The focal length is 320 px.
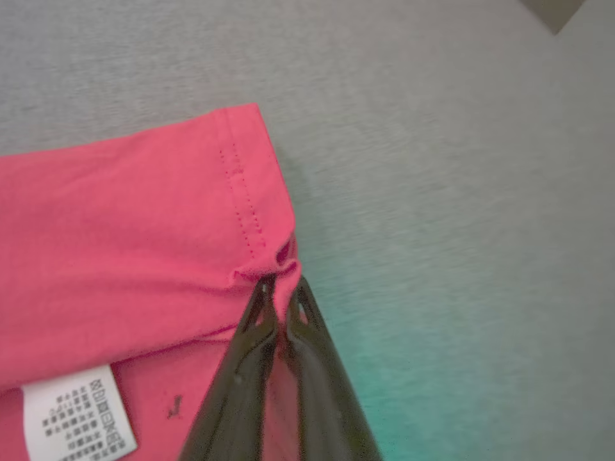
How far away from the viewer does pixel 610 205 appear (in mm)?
175

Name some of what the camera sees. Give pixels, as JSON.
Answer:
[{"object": "small white care label", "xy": [73, 416]}]

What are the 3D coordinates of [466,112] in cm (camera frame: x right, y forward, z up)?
(8.9, 18.8, 6.7)

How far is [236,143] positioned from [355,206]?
0.060m

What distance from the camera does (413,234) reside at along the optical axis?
0.487 ft

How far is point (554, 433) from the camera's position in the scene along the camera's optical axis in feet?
0.411

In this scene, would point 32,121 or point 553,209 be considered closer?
point 32,121

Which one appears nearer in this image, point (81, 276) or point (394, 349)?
point (81, 276)

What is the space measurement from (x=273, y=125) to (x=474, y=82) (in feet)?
0.430

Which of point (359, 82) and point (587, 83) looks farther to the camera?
point (587, 83)

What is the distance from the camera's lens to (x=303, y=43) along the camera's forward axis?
0.191m

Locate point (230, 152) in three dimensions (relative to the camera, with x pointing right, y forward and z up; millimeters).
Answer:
(-30, 123, 31)

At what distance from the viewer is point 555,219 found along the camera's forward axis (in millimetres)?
165

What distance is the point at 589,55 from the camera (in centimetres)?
24.2

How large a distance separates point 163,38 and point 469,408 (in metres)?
0.233

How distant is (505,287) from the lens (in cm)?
14.6

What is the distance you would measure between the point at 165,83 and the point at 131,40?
0.042 m

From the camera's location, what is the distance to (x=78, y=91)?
5.82 inches
